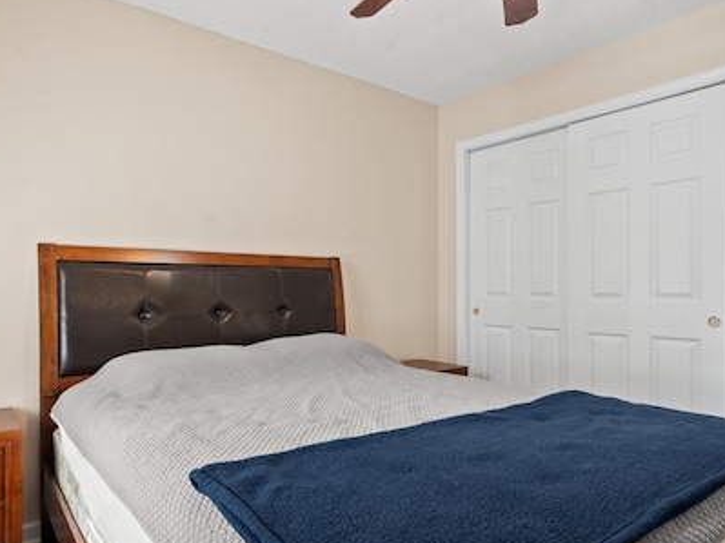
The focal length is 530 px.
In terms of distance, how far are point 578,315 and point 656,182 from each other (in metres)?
0.79

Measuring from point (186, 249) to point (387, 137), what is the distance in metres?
1.59

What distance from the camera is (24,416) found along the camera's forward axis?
2074 mm

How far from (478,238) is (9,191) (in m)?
2.70

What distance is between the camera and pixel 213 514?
35.4 inches

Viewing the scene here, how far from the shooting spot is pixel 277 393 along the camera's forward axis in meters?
1.89

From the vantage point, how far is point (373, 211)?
3408mm

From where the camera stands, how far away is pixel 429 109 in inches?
149

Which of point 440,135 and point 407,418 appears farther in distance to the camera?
point 440,135

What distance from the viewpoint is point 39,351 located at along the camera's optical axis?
2099 millimetres

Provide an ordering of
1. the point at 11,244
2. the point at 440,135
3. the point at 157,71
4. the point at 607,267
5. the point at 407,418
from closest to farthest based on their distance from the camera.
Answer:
the point at 407,418 → the point at 11,244 → the point at 157,71 → the point at 607,267 → the point at 440,135

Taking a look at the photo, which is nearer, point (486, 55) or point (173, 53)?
point (173, 53)

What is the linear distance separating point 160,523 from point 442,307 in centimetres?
296

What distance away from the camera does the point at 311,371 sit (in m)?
2.27

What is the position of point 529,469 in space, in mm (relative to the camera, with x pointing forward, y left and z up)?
(1108, -340, -407)

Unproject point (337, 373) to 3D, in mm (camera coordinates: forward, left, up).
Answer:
(2280, 114, -439)

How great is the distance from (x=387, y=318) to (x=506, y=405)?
1.75 m

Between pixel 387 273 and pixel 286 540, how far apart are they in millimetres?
2733

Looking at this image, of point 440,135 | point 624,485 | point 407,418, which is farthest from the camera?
point 440,135

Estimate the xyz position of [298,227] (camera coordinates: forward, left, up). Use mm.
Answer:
(3025, 368, 245)

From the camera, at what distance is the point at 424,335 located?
3670mm

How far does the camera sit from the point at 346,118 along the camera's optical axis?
3.29 meters

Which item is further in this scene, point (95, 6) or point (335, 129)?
point (335, 129)
